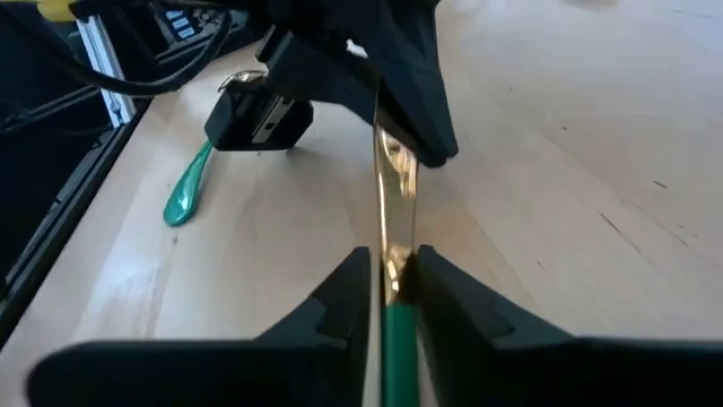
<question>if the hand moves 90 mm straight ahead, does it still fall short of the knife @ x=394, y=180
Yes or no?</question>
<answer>no</answer>
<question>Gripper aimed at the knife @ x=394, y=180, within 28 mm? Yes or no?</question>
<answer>yes</answer>
